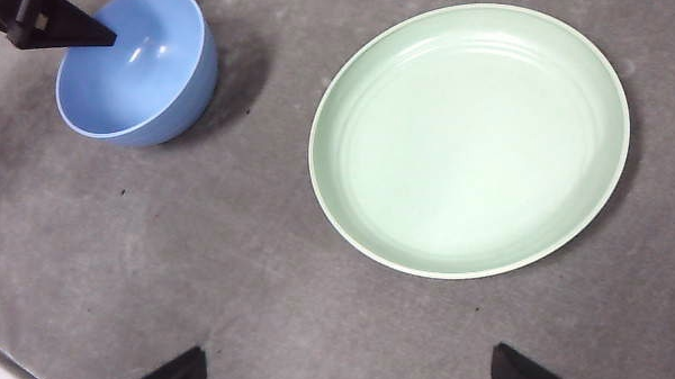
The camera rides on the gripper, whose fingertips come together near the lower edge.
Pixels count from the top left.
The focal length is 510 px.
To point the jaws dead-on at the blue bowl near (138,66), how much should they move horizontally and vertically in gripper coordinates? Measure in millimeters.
Go 183 millimeters to the left and 52 millimeters up.
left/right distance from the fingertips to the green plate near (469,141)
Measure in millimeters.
Something like 83 millimeters to the right.
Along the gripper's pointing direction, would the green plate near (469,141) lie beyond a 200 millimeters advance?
Yes
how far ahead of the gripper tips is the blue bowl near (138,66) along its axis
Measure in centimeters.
36.7 centimeters more.
